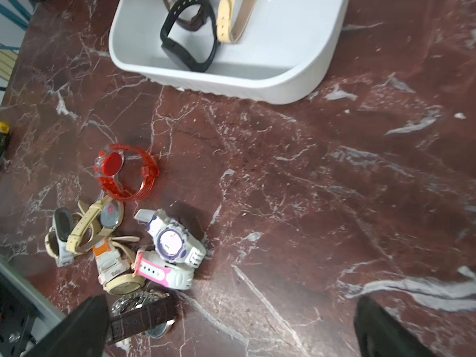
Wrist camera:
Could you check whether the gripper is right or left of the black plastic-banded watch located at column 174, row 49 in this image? right
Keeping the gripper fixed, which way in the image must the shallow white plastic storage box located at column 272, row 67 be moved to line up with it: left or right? left
